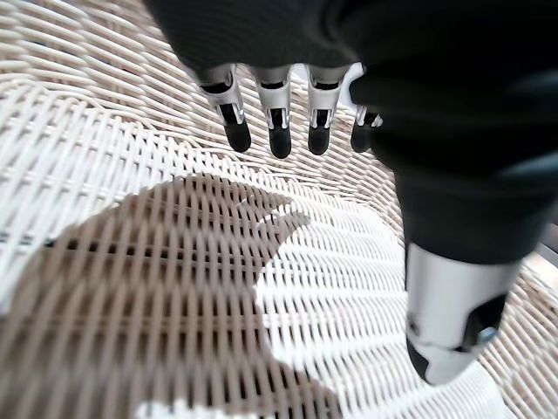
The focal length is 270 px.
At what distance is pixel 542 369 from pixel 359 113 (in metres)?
0.199

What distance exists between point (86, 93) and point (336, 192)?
0.193m

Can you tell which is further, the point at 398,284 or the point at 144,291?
the point at 398,284

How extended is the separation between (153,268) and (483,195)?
10.4cm

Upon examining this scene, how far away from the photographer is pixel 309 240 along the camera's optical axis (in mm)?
180

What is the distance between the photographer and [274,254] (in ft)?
0.491

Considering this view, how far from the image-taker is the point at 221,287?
116 millimetres

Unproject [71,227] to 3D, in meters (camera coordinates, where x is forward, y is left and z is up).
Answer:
(0.098, 0.076, -0.001)

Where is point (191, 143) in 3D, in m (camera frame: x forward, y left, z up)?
(0.179, 0.061, 0.053)

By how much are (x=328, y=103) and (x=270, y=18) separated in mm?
68

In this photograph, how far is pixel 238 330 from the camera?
107mm

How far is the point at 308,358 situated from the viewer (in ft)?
0.383

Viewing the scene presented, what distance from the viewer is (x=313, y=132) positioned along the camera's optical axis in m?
0.148

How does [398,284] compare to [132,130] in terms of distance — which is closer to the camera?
[132,130]

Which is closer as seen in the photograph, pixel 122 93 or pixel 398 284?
pixel 122 93

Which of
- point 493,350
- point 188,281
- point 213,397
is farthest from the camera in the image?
point 493,350

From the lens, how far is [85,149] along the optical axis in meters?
0.125

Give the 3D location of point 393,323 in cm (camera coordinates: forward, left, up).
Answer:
(16.7, -6.6, -6.0)

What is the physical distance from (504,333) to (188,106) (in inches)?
10.34

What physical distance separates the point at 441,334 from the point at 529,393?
7.01 inches

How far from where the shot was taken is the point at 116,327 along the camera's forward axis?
8.5cm

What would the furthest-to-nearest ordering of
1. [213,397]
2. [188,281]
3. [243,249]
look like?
1. [243,249]
2. [188,281]
3. [213,397]

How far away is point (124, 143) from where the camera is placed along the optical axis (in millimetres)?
142
